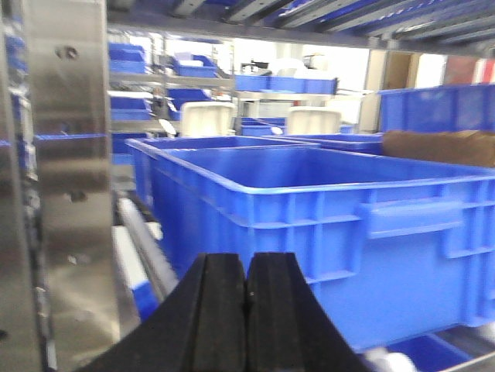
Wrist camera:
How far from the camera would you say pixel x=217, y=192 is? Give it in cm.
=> Roughly 35.5cm
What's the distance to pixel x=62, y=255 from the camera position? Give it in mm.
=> Roughly 275mm
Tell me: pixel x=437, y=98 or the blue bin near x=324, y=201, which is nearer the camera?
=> The blue bin near x=324, y=201
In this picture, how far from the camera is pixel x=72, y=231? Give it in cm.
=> Roughly 26.8cm
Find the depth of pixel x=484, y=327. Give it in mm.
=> Roughly 455mm
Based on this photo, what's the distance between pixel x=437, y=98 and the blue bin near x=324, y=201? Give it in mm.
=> Roughly 828mm
